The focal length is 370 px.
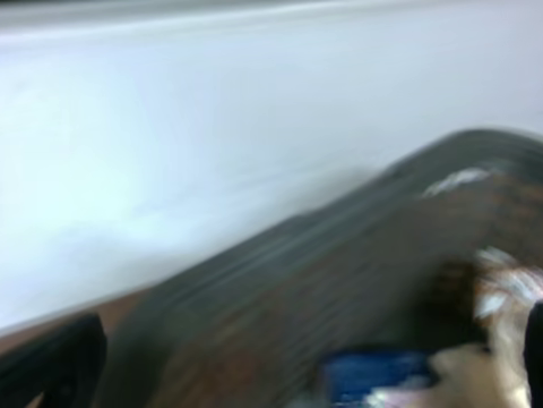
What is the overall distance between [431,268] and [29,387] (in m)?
0.443

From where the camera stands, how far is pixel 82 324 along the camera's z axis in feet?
0.291

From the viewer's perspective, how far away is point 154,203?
47.9 cm

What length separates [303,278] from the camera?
1.029 feet

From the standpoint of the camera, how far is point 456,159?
374 millimetres

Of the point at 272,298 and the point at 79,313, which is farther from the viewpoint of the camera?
the point at 79,313

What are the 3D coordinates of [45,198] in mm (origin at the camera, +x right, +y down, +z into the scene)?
(-253, -6, 414)

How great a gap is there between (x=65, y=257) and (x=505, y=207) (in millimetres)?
530

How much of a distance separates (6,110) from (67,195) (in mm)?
109

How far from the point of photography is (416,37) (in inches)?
19.60

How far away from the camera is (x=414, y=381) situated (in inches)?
13.99

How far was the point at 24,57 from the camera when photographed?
1.085 ft

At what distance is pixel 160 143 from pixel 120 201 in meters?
0.090

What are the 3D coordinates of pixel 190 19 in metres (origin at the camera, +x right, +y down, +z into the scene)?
(-0.082, -0.187, 0.374)

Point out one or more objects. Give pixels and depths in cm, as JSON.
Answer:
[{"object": "plain white wall", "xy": [140, 147], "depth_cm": 42.6}]

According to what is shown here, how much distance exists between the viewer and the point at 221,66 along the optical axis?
0.410 metres

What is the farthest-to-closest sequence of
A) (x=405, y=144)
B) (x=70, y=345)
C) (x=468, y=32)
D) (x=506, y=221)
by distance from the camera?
(x=405, y=144), (x=468, y=32), (x=506, y=221), (x=70, y=345)

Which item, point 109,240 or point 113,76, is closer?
point 113,76
